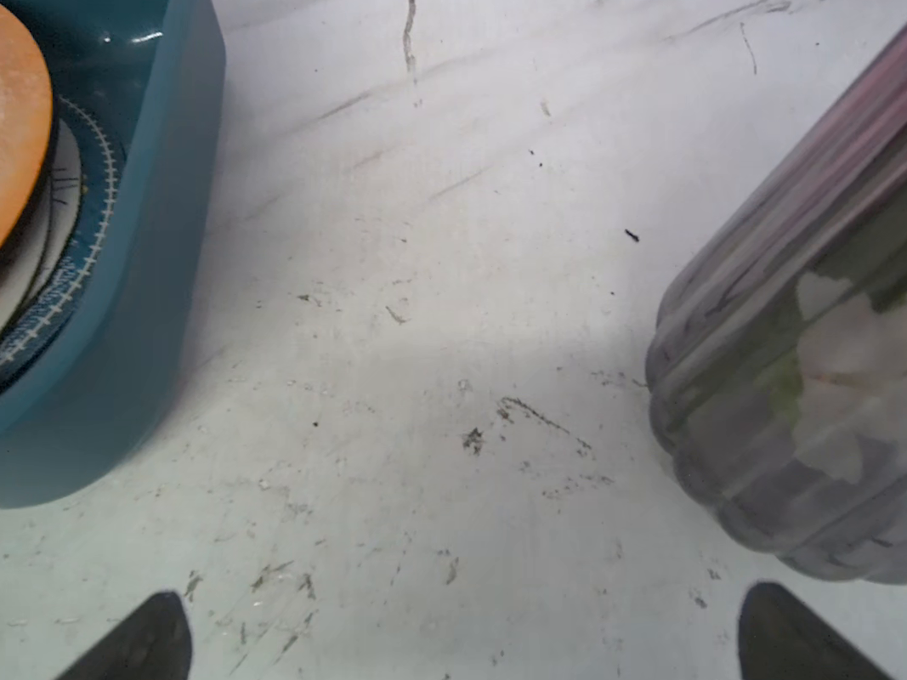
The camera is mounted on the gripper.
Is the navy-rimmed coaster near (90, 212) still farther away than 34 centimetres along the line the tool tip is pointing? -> No
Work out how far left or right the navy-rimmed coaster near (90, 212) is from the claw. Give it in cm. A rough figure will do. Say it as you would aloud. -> Left: fifteen centimetres
